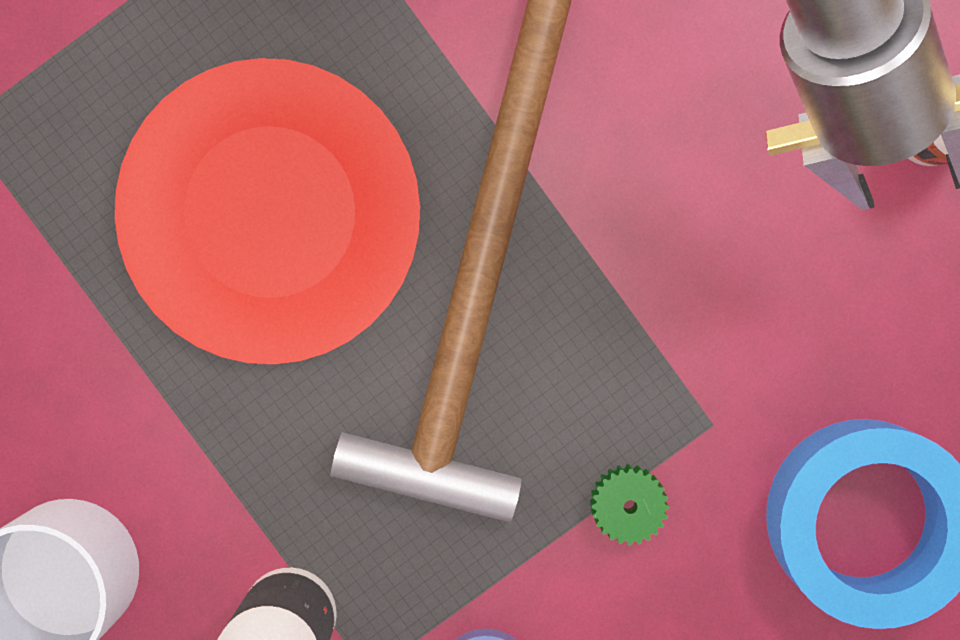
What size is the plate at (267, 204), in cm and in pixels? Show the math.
Actual span ~ 17.8 cm
Edges: (267, 59), (267, 363)
Span in the image = 363 - 59 = 304 px
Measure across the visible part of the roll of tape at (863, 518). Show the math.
Actual span ~ 11.9 cm
Edges: (863, 419), (863, 626)
Span in the image = 626 - 419 = 207 px
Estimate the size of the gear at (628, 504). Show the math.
Actual span ~ 4.4 cm
Edges: (599, 526), (658, 482)
Span in the image = sqrt((658 - 599)**2 + (526 - 482)**2) = 74 px
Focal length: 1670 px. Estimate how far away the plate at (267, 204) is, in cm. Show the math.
Distance from the camera = focal length * actual span / span in the image = 1670 * 17.8 / 304 = 97.8 cm
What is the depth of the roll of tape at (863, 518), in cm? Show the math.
Distance from the camera = focal length * actual span / span in the image = 1670 * 11.9 / 207 = 96.0 cm
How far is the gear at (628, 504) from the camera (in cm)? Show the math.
Distance from the camera = focal length * actual span / span in the image = 1670 * 4.4 / 74 = 99.3 cm
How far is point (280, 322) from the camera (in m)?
0.987
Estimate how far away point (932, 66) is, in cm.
70.4
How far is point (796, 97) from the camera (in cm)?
99.2
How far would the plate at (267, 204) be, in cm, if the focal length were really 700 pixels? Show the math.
Distance from the camera = focal length * actual span / span in the image = 700 * 17.8 / 304 = 41.0 cm
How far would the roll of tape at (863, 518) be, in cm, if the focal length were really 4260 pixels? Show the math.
Distance from the camera = focal length * actual span / span in the image = 4260 * 11.9 / 207 = 244.9 cm
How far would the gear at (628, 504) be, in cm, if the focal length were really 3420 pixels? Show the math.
Distance from the camera = focal length * actual span / span in the image = 3420 * 4.4 / 74 = 203.4 cm
